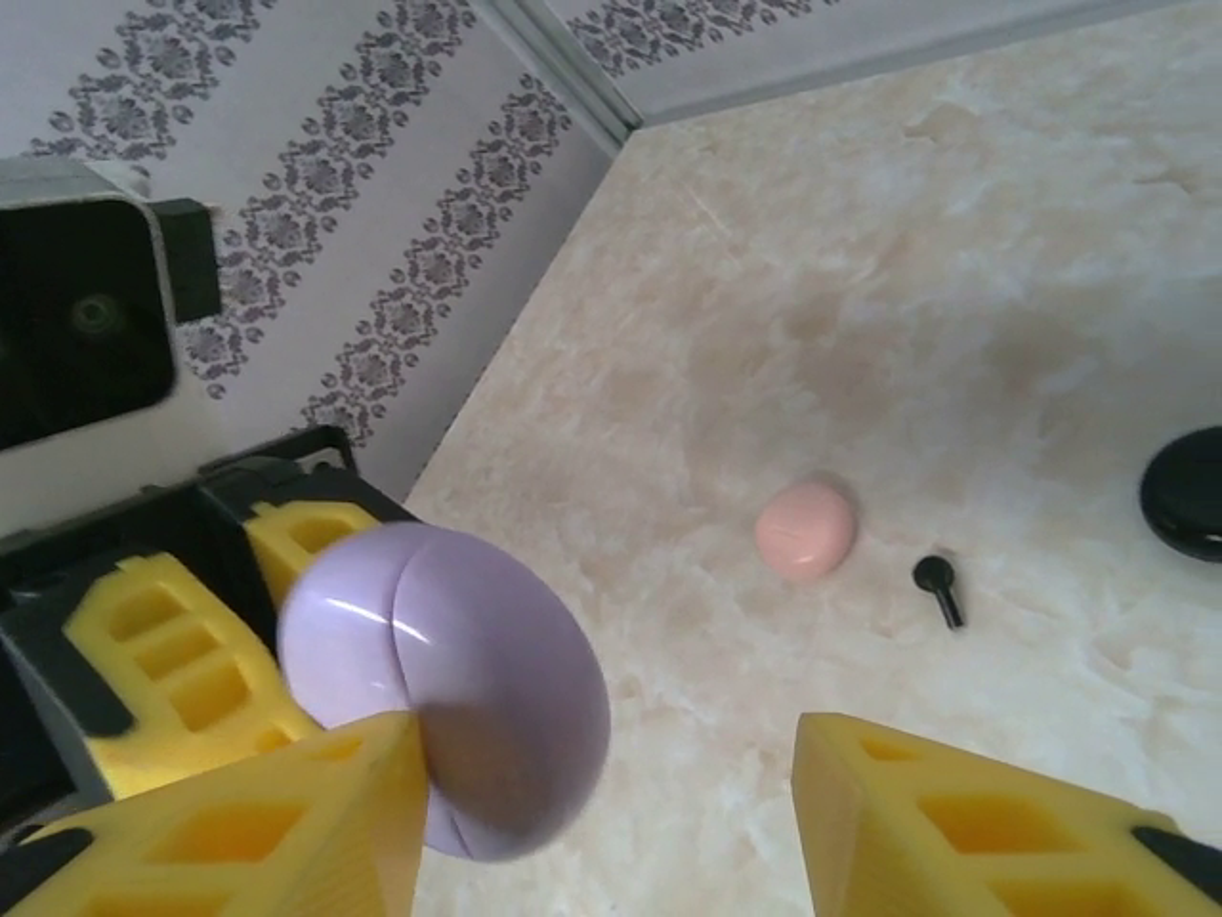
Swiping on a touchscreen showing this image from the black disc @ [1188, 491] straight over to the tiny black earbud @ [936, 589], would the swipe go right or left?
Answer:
left
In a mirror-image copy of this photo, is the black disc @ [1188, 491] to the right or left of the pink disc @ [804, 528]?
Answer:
left
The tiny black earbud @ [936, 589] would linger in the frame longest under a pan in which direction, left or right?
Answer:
right
